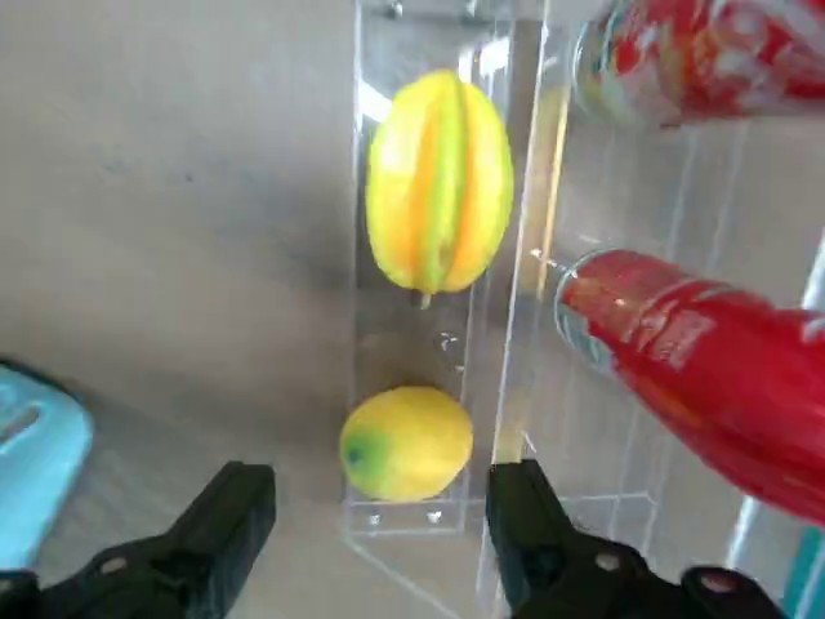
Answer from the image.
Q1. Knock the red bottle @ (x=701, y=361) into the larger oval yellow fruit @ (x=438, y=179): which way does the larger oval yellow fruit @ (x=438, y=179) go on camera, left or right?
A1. Left

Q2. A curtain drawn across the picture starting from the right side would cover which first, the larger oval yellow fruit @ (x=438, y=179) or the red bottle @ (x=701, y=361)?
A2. The red bottle

